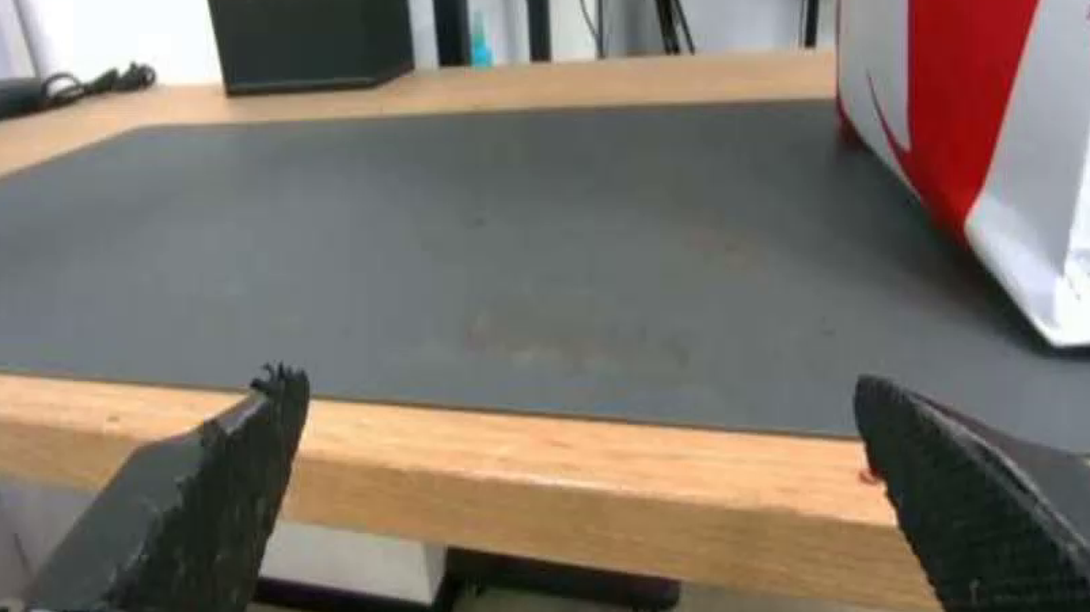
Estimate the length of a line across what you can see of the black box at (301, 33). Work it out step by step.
Physical span ≈ 22.5 cm
Edge pixels: (216, 43), (409, 21)
Apparent span = √((409 − 216)² + (43 − 21)²) = 194 px
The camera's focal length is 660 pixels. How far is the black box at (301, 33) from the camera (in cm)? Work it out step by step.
Distance from the camera = focal length × physical span ÷ apparent span = 660 × 22.5 ÷ 194 = 76.5 cm
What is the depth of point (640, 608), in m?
1.274
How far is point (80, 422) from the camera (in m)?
0.269
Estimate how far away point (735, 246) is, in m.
0.325
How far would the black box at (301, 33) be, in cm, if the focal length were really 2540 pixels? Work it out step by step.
Distance from the camera = focal length × physical span ÷ apparent span = 2540 × 22.5 ÷ 194 = 294.6 cm
